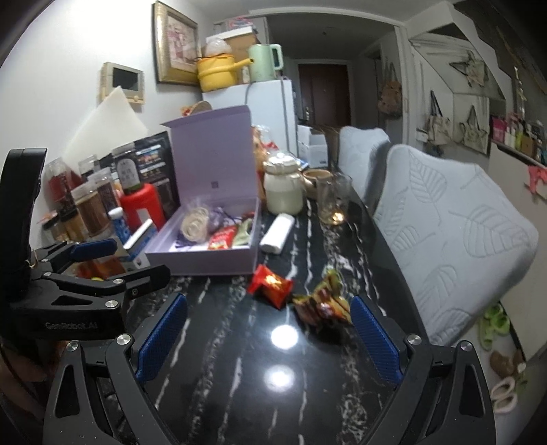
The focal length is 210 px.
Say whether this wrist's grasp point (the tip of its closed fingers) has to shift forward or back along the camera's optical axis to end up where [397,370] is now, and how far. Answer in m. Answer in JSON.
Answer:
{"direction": "back", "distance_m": 0.074}

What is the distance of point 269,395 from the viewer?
196 millimetres

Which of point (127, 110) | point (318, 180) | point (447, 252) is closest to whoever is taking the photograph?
point (447, 252)

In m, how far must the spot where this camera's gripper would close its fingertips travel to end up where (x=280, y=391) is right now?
0.17

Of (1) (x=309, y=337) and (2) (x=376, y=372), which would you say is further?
(1) (x=309, y=337)

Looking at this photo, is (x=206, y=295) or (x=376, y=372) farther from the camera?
(x=206, y=295)

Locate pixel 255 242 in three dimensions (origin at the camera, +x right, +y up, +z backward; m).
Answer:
(-0.027, -0.017, -0.424)

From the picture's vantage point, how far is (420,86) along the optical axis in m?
1.18

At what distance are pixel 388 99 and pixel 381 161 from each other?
1.81 metres

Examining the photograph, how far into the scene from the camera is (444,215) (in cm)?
30.0

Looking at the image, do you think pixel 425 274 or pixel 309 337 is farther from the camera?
pixel 425 274

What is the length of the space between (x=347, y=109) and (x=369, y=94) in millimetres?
726

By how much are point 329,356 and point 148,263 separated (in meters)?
0.38

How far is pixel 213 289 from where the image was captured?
35.8cm

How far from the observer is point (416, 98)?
125.6 cm

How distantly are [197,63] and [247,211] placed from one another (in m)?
1.02

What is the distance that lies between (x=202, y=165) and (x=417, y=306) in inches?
23.10

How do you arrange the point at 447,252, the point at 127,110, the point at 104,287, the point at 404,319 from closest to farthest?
the point at 104,287
the point at 404,319
the point at 447,252
the point at 127,110

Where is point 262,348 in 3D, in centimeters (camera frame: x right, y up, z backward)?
(-0.8, -15.5, -25.4)

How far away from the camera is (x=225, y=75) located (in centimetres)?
89.7

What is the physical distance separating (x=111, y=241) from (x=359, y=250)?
425 mm

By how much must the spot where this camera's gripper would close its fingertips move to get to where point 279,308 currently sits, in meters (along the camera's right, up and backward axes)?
(0.015, -0.077, -0.179)

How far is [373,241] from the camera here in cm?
42.7

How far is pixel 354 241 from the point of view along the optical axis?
0.44 meters

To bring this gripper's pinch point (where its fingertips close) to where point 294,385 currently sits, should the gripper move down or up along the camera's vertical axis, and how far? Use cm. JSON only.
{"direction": "down", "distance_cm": 14.6}

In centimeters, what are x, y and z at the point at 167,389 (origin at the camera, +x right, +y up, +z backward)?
(-13.4, -20.6, -19.8)

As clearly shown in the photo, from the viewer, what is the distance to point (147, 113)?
66.7 cm
